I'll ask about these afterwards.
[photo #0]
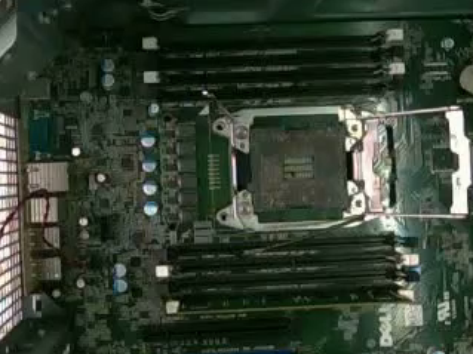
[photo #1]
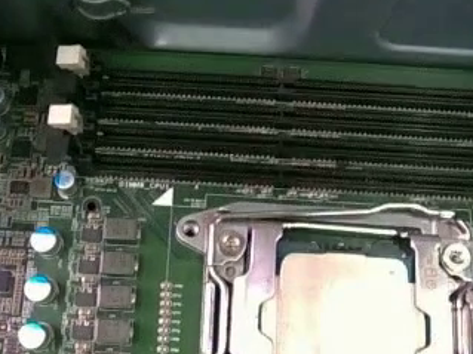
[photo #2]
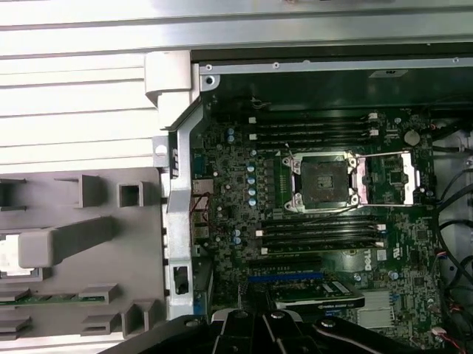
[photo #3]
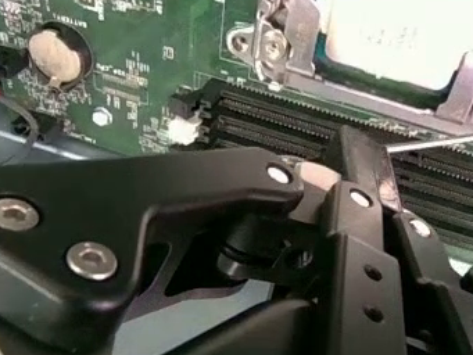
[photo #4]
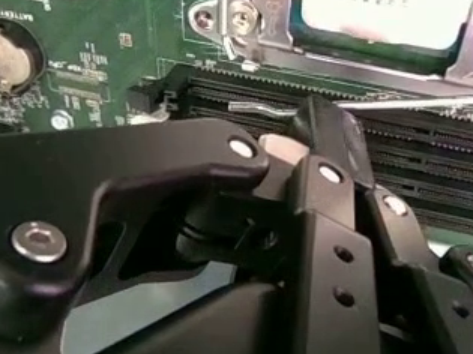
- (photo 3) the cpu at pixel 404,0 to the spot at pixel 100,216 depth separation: 64 mm
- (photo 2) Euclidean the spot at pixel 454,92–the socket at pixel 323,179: 167 mm
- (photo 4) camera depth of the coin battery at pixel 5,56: 192 mm
